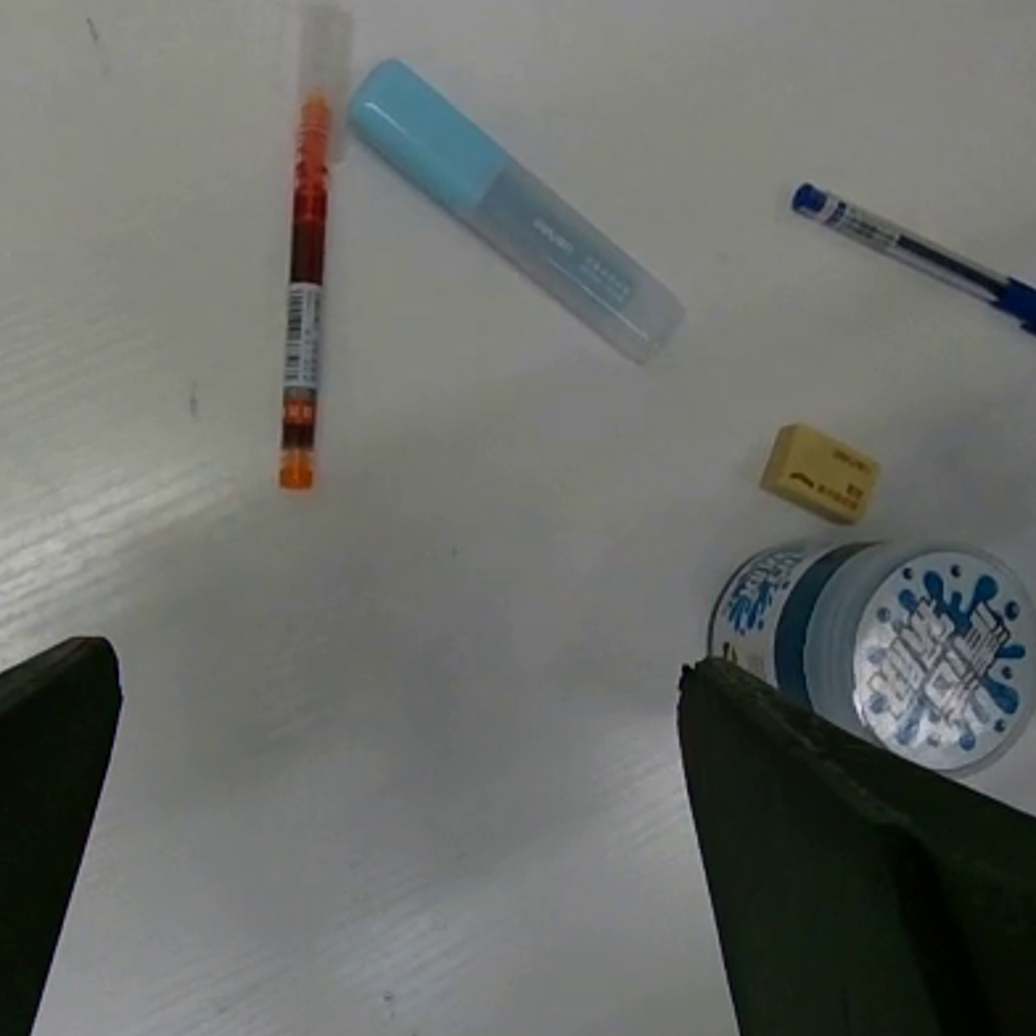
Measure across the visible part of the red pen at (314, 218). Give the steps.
Actual size ≈ 14.4 cm
Edge pixels: (300, 488), (327, 2)
Apparent size = sqrt((327 - 300)^2 + (488 - 2)^2) = 487 px
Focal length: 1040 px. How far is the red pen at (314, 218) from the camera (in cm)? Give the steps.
Depth = focal length * actual size / apparent size = 1040 * 14.4 / 487 = 30.8 cm
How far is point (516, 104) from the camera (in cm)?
31.8
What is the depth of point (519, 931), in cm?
31.4
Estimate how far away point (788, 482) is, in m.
0.33
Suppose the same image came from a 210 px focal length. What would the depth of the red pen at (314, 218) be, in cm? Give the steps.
Depth = focal length * actual size / apparent size = 210 * 14.4 / 487 = 6.2 cm
